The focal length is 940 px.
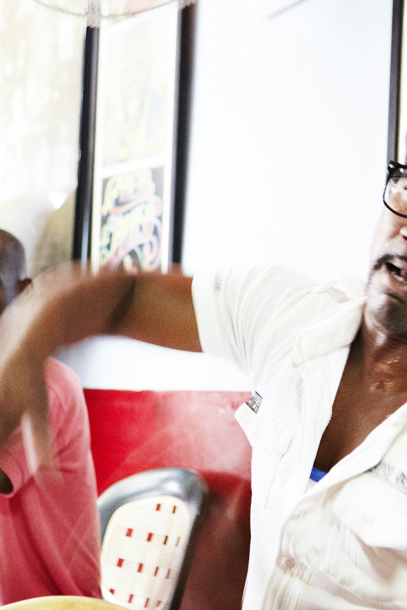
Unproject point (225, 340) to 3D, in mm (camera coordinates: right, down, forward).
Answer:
(42, 69, 1780)

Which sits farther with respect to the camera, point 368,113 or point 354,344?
point 368,113

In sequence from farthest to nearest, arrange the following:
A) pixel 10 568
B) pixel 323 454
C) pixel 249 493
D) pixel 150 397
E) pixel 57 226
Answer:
pixel 57 226
pixel 150 397
pixel 249 493
pixel 10 568
pixel 323 454

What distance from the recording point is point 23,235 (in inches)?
159

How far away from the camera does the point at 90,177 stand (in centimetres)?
370

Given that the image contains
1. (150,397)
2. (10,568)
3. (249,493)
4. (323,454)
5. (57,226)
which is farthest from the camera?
(57,226)

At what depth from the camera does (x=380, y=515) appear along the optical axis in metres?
1.37

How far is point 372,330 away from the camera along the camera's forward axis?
1.63 metres

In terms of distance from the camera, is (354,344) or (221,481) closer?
(354,344)

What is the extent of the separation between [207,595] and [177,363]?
0.77 metres

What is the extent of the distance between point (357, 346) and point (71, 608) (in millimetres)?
694

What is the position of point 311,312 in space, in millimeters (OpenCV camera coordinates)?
(199, 15, 1724)

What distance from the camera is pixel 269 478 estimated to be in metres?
1.57

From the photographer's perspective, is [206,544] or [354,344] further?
[206,544]

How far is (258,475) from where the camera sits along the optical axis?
160 cm

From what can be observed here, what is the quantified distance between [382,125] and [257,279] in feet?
2.89

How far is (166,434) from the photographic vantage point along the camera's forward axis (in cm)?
300

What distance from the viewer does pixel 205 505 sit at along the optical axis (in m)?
2.38

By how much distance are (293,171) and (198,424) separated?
32.1 inches

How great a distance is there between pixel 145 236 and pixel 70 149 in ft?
2.18

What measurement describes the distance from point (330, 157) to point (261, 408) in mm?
1172

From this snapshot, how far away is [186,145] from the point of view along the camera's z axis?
3233 millimetres

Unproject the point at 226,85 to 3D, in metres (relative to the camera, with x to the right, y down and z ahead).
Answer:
(0.08, -0.71, 3.09)
